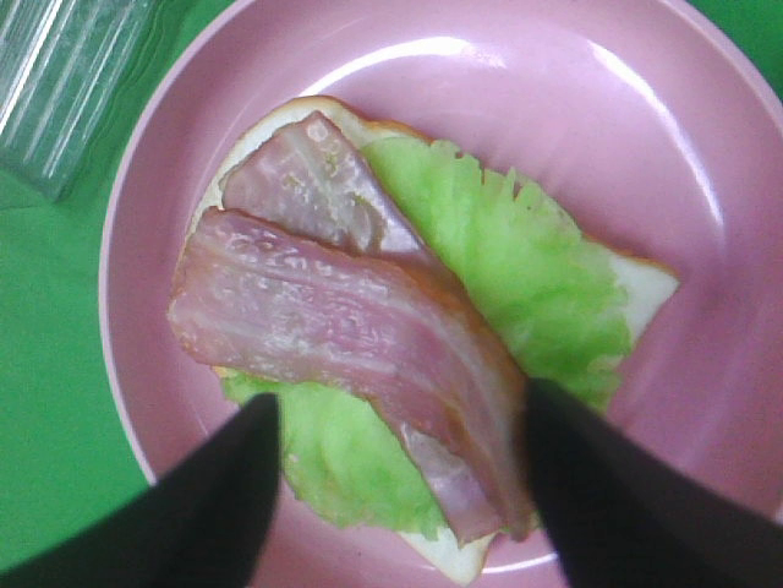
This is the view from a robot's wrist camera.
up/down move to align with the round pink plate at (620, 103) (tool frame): 5.4 cm up
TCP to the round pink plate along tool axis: 7.9 cm
